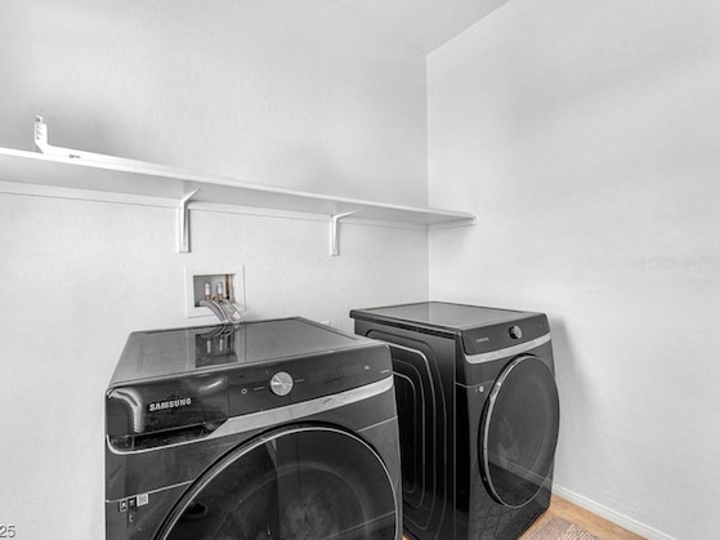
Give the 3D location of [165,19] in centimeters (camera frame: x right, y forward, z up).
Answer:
(-75, 136, 96)

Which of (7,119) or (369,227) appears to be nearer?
(7,119)

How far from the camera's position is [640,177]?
143 centimetres

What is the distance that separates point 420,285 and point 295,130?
45.1 inches

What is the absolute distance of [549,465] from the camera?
1523mm

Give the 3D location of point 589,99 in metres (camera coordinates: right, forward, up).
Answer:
(0.99, 1.57, 0.74)

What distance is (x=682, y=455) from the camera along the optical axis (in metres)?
1.34

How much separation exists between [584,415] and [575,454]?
19 centimetres

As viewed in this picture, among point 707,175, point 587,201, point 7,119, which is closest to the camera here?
point 7,119

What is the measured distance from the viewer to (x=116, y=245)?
1263 millimetres

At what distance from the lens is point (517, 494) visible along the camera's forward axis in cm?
136

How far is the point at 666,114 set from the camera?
1366 millimetres

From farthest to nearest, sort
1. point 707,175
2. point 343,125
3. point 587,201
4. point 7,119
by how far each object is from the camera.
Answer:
point 343,125 → point 587,201 → point 707,175 → point 7,119

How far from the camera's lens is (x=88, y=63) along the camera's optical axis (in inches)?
47.7

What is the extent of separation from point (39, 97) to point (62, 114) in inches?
2.8

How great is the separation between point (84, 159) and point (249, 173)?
681 millimetres

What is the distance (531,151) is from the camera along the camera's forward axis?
1.76m

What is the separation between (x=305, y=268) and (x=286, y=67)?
37.5 inches

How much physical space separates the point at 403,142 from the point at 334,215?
75 cm

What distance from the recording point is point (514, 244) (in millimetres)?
1831

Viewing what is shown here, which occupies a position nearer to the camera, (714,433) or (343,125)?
(714,433)

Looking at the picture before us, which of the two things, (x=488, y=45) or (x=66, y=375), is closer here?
(x=66, y=375)

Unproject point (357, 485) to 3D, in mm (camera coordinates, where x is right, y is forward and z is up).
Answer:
(-7, 902, -545)
